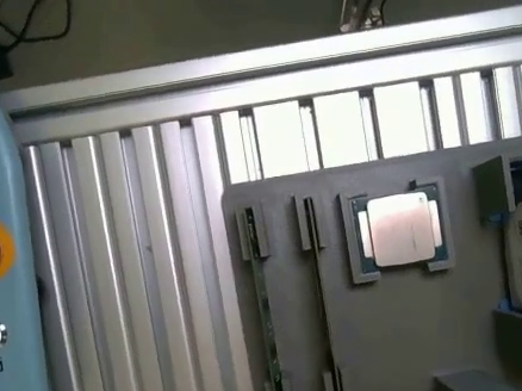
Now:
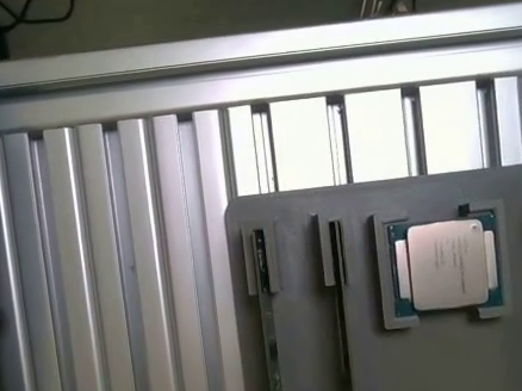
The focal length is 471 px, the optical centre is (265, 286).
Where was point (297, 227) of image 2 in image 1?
[279, 205]
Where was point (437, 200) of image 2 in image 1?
[391, 179]
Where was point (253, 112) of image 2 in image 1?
[240, 116]
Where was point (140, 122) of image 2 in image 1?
[149, 128]
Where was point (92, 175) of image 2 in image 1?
[113, 173]
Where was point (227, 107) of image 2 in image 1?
[219, 113]
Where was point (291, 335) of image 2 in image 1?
[279, 293]
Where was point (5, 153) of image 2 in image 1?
[42, 159]
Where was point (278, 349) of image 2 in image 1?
[269, 303]
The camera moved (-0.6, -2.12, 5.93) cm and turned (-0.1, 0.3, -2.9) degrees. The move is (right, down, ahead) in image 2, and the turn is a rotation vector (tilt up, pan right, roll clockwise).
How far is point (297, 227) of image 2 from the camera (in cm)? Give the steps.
Match in image 1: (279, 205)
Lens distortion: small
Corrected for the turn = (279, 205) rotated by (0.1, -0.3, 2.9) degrees = (281, 205)
Parallax in y = 205 - 227 = -22 px
Pixels from centre = 205 - 286 = -81 px
Depth = (focal length * move down - pixels from centre * move ahead) / parallax = (471 * (-2.12) - (-81) * 5.93) / (-22) = (-998.52 - (-480.33)) / (-22) = -518.19 / (-22) = 23.6 cm
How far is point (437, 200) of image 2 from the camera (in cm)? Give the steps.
Match in image 1: (391, 179)
Lens distortion: small
Corrected for the turn = (391, 179) rotated by (0.1, -0.3, 2.9) degrees = (394, 185)
Parallax in x = 394 - 437 = -43 px
Pixels from centre = 394 - 265 = 129 px
Depth = (focal length * move right - pixels from centre * move ahead) / parallax = (471 * (-0.6) - 129 * 5.93) / (-43) = (-282.6 - 764.97) / (-43) = -1047.57 / (-43) = 24.4 cm
